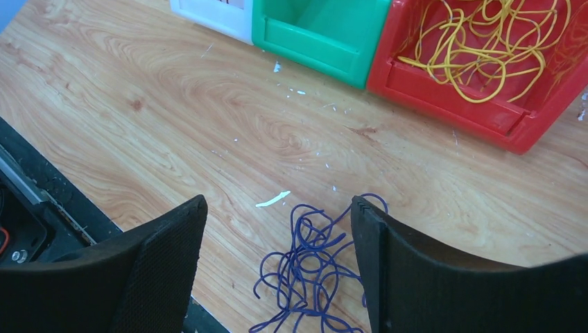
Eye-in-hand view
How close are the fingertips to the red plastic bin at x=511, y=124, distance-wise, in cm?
16.3 cm

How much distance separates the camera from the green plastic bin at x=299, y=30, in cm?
25.4 cm

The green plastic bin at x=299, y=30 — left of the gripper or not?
nope

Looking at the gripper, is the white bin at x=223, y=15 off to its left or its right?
left

